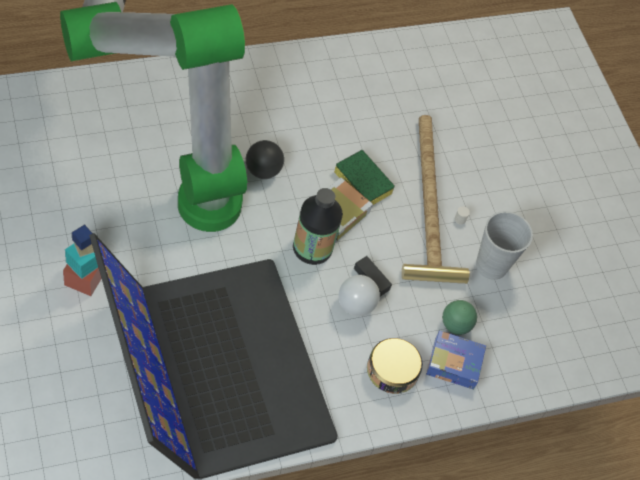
Of the spot at (403, 9) and the can at (394, 365), the shallower in depth is the can at (394, 365).
Of the spot at (167, 67) and the laptop at (217, 366), the shallower in depth is the laptop at (217, 366).
Looking through the camera, the ball at (459, 317) is about 1.90 m away.
